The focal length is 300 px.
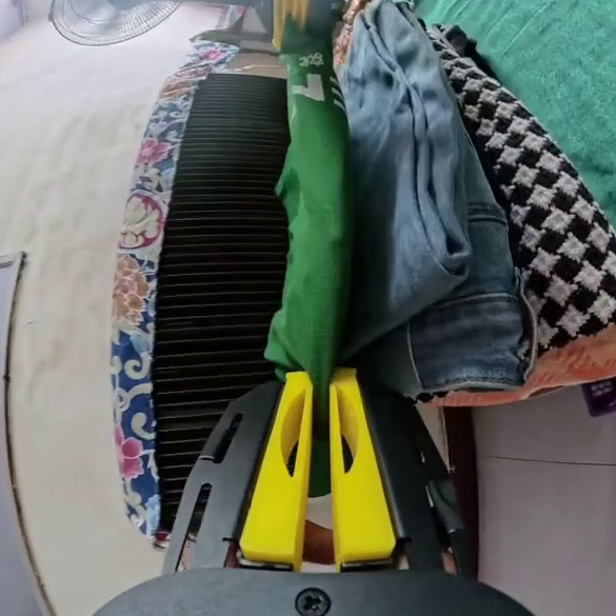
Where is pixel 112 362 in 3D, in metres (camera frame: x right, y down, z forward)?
(-0.449, 0.103, 0.586)

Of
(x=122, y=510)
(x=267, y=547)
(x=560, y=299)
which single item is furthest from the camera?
(x=122, y=510)

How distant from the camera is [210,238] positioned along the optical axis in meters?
0.731

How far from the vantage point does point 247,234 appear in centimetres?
76.7

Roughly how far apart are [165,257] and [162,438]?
0.421m

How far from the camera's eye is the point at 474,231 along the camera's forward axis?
16.7 cm

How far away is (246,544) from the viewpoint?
0.053 metres

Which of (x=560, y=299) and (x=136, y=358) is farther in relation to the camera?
(x=136, y=358)

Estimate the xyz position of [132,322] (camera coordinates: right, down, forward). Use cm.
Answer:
(-40.0, 1.7, 61.3)

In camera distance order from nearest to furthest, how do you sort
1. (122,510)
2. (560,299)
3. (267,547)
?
(267,547) → (560,299) → (122,510)

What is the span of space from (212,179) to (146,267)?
316mm

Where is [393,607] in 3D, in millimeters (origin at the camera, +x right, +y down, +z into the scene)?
(15, 53, 33)

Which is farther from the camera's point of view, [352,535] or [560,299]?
[560,299]

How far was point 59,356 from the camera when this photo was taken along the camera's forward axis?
0.641 m

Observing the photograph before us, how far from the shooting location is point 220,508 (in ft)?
0.200

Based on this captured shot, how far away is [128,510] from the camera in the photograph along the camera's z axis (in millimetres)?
487

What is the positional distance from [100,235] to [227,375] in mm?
617

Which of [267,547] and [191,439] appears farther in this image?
[191,439]

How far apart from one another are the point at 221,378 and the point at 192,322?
0.145 m

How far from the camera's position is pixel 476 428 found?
0.877 meters

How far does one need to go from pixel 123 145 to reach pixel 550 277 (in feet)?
4.160

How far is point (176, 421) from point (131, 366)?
159 mm

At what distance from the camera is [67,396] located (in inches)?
24.00
